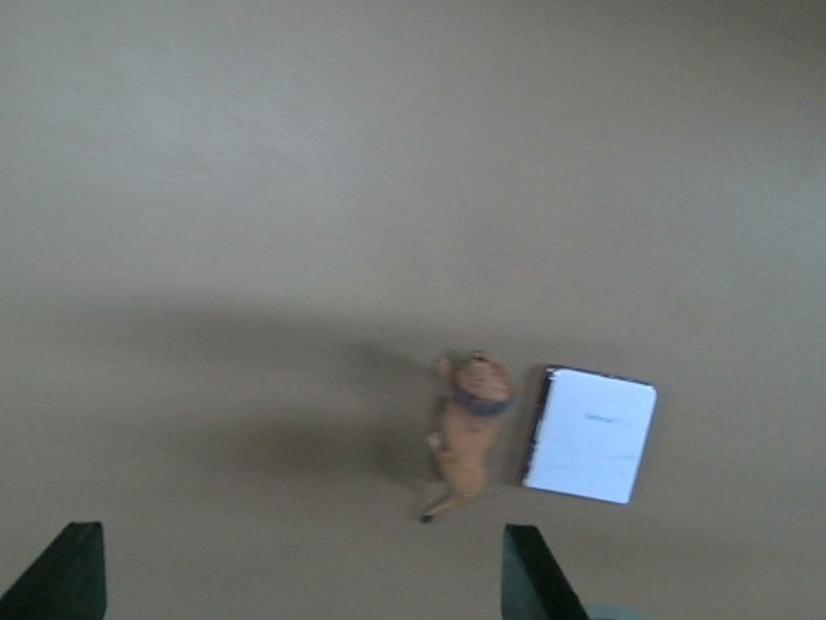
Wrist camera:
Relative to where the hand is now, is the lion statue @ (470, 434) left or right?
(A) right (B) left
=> (A)
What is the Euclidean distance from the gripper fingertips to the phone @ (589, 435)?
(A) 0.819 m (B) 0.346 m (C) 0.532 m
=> (B)
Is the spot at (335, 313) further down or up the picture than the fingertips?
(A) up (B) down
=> (A)
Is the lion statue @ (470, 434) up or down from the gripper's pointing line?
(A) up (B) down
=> (B)
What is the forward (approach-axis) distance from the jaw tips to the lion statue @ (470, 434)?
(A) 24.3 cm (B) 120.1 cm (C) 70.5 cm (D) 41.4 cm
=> (A)
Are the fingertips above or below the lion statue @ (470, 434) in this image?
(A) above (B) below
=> (B)
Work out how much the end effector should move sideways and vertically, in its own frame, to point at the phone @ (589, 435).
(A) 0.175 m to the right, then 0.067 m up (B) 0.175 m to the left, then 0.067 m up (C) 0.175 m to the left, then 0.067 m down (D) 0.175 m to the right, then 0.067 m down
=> (D)
